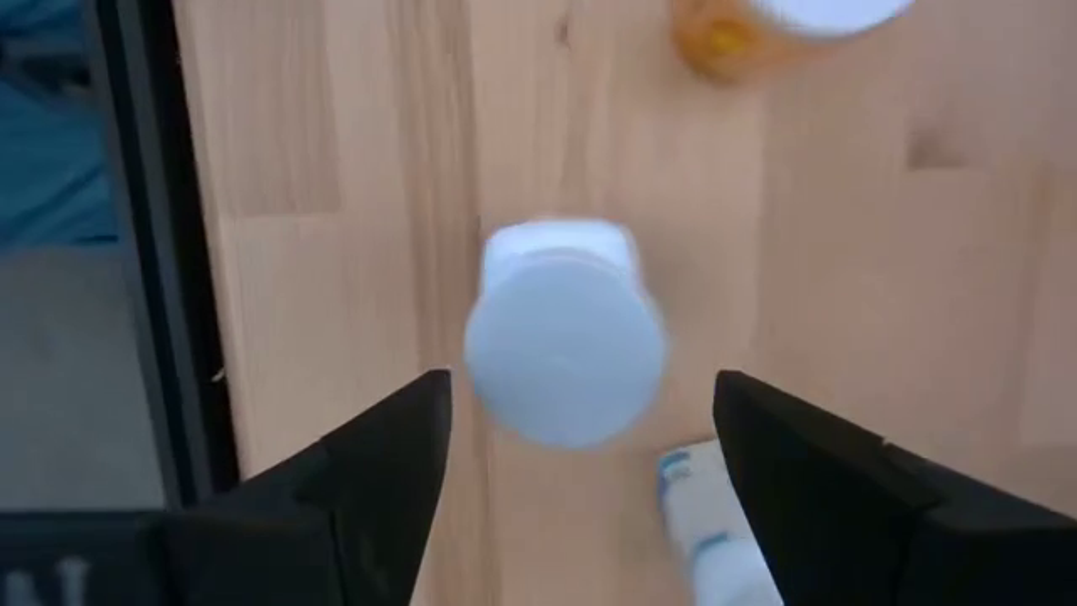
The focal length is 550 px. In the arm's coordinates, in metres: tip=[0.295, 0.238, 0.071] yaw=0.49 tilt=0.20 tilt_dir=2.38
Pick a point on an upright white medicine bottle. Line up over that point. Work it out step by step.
Upright white medicine bottle: pixel (564, 357)
Where the gripper would land: (589, 399)
Gap right in the picture ≈ -0.005 m
Gap up in the picture ≈ 0.008 m
Picture right, in the arm's axes = (cos(yaw), sin(yaw)) = (cos(0.49), sin(0.49)) = (0.882, 0.471)
Picture up, in the arm's axes = (-sin(yaw), cos(yaw)) = (-0.471, 0.882)
Move = gap right * picture right + gap up * picture up = -0.005 * (0.882, 0.471) + 0.008 * (-0.471, 0.882) = (-0.008, 0.005) m
Goal = tip + move = (0.295, 0.238) + (-0.008, 0.005) = (0.287, 0.243) m
Length of the move = sqrt((-0.008)^2 + 0.005^2) = 0.009 m
Lined up before the move (within 0.02 m)? 0.009 < 0.02, so yes
